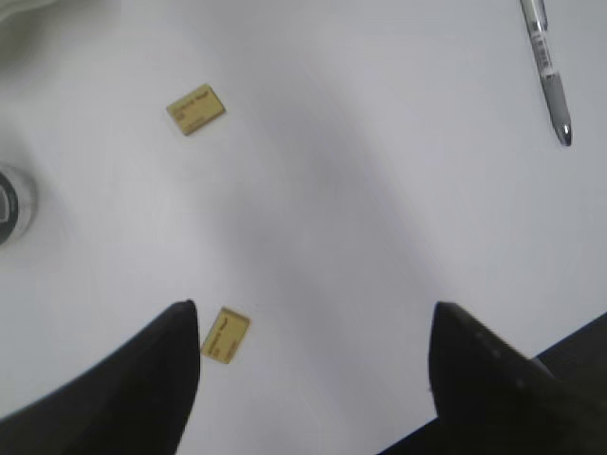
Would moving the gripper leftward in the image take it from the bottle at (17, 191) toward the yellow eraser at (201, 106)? No.
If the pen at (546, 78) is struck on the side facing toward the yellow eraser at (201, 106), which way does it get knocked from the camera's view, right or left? Right.
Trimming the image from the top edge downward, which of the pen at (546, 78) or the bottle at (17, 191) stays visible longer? The bottle.
